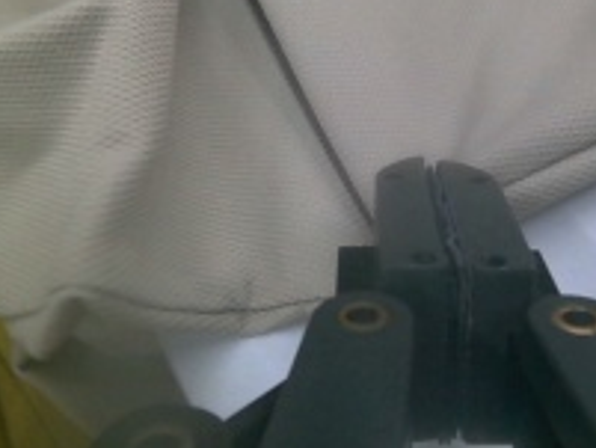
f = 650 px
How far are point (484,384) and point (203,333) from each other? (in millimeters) 50
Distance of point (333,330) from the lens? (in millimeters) 69
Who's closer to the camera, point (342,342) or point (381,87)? point (342,342)
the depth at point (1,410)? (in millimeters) 217
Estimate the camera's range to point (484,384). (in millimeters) 78
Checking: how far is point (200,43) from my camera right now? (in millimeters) 134
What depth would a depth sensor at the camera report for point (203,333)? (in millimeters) 110
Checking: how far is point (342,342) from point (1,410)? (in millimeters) 184
